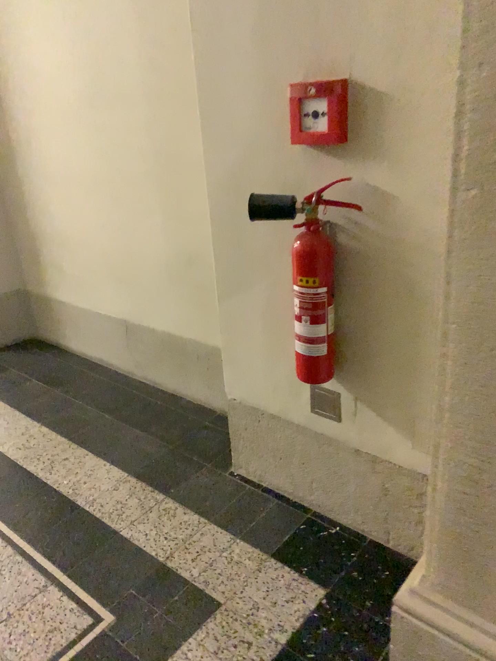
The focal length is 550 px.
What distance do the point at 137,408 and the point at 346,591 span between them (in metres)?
1.26

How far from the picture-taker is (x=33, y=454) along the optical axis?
215 centimetres

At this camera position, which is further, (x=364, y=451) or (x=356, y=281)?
(x=364, y=451)

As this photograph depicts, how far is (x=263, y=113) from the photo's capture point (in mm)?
1373

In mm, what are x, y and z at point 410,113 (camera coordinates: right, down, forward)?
(339, -433, 1135)

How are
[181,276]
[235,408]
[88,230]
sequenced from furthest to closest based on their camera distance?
[88,230] → [181,276] → [235,408]

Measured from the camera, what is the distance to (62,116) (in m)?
2.35

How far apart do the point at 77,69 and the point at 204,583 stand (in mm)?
1927

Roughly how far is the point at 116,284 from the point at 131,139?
0.69m

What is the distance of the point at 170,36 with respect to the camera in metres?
1.81

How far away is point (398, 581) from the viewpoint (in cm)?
147

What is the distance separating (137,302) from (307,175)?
4.36 ft

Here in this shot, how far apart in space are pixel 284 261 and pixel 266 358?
0.34 metres

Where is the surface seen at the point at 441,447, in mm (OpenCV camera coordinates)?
(347, 220, 979)

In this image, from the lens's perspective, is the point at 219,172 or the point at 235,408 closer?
the point at 219,172

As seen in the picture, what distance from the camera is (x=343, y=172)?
128 centimetres

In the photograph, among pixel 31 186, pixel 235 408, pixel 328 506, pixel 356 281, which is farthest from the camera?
pixel 31 186

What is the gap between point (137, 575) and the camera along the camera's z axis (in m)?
1.57

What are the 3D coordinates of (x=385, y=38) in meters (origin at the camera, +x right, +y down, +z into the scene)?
(0.28, -0.58, 1.12)

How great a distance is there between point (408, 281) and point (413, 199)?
0.19 meters

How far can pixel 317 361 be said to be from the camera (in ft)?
4.78

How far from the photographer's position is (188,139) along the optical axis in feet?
6.32

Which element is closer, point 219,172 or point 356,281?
point 356,281
